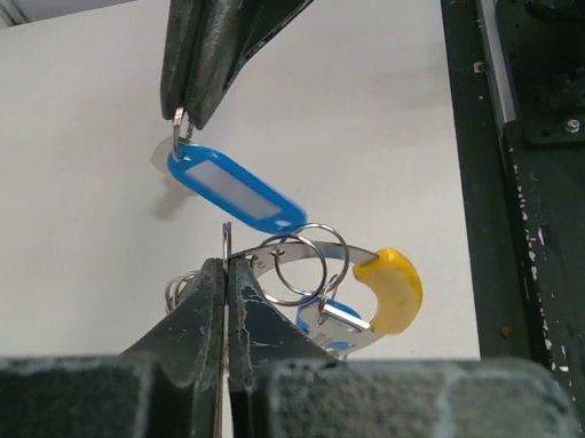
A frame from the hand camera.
From the viewpoint of this photo, the point at (476, 22) is 545 millimetres away.
As far as I can tell, the point at (352, 2) is 602 millimetres from the camera.
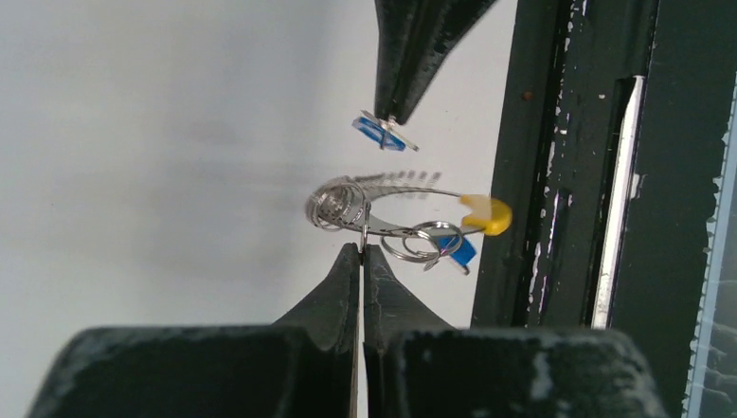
From the viewpoint of this photo, the point at (213, 19) is 369 millimetres away.
As far as I can tell, the point at (238, 124) is 365 millimetres from the camera.
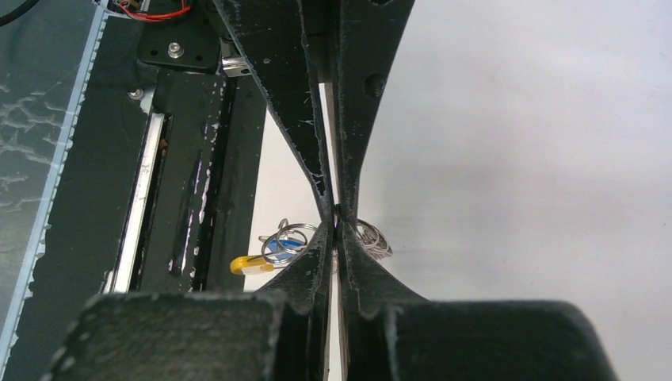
From the viewpoint of this photo, the point at (460, 297) is 300 millimetres away.
As far as I can tell, the point at (352, 85) is 111 millimetres from the camera.
